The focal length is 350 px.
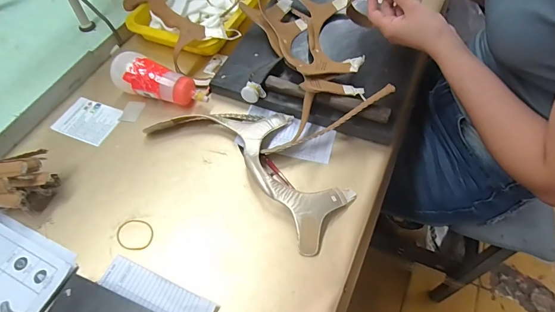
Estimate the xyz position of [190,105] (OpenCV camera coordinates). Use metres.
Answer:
(-0.141, -0.083, 0.576)

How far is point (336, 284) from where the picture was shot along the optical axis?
41.3 cm

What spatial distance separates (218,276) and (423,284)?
0.87 meters

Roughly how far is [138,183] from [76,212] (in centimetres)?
8.7

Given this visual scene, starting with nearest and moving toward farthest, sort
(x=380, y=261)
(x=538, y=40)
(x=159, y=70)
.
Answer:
(x=538, y=40) → (x=159, y=70) → (x=380, y=261)

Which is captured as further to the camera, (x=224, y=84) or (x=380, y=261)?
(x=380, y=261)

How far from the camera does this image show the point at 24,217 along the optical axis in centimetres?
46.9

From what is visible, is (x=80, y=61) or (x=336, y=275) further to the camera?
(x=80, y=61)

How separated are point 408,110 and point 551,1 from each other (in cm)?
23.7

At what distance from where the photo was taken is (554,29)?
1.214 feet

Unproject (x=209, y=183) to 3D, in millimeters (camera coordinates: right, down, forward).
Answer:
(-95, 39, 496)

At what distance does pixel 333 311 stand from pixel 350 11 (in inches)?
16.72

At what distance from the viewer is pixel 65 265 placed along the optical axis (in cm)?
43.2

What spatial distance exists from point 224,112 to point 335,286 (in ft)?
1.01

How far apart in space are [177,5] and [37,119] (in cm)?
32.2

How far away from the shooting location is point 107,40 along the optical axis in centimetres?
64.4

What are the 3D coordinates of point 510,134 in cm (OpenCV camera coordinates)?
(27.4, -2.5, 41.5)

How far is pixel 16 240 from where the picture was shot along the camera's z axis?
0.46 m

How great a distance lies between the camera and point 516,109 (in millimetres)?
417

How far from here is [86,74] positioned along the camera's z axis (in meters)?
0.62

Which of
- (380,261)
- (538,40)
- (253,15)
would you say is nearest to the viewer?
(538,40)

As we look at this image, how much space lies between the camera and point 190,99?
56.2 centimetres

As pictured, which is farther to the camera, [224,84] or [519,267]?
[519,267]
